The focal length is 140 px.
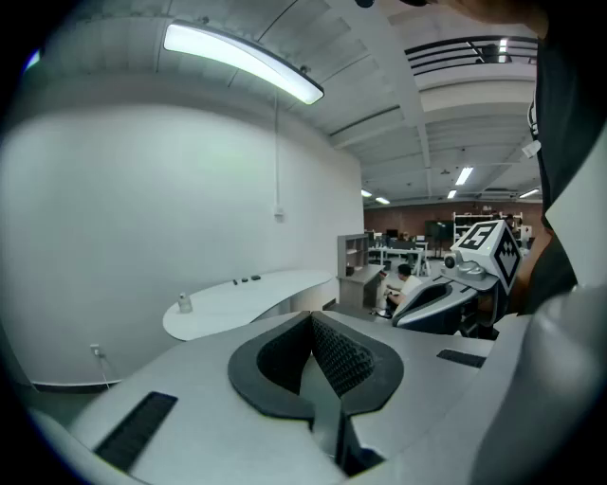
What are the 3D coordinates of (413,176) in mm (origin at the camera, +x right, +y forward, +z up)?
(2915, 3110, 1771)

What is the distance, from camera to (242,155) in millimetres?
1061

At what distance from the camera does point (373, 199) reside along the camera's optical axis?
448.6 centimetres

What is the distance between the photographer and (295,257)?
4.963ft

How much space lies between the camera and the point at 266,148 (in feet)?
3.95

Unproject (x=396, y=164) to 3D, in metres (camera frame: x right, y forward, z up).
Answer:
(2.026, 2.628, 1.734)

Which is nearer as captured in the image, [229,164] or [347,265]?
[229,164]

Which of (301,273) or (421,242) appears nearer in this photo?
(301,273)

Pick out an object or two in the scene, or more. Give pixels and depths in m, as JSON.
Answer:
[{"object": "container", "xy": [185, 304], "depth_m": 0.558}]

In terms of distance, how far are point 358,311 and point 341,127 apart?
2.60 metres

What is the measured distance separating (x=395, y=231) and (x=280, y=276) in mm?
5170

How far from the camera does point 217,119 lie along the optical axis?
34.05 inches

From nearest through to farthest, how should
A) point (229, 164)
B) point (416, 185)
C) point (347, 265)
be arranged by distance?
point (229, 164) → point (347, 265) → point (416, 185)

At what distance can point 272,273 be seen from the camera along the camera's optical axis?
1.27m

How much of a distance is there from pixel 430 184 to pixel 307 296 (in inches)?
183.41

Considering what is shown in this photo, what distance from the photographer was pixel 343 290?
207.2 cm

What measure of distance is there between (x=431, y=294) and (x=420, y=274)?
14.837ft

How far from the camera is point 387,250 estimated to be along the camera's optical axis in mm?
3950
